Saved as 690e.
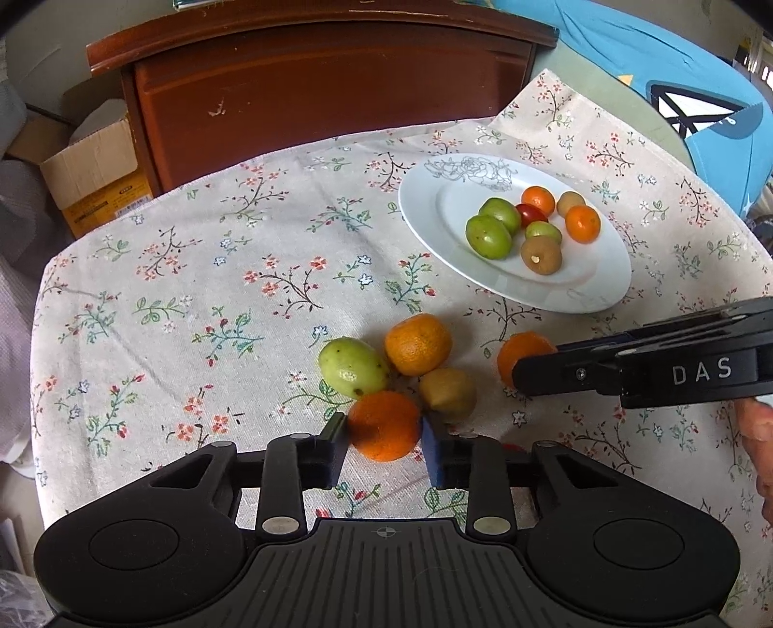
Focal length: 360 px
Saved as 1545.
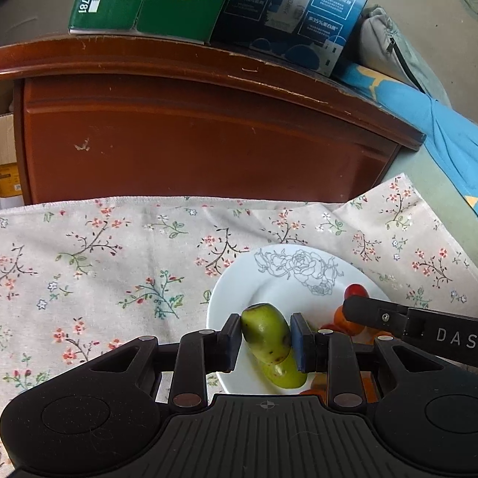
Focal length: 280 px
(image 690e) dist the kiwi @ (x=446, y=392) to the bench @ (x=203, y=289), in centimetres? roughly 16.4 cm
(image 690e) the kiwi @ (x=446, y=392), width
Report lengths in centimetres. I'd estimate 2.4 cm.
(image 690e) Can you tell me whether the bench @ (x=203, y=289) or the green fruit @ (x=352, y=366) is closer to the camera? Should be the green fruit.
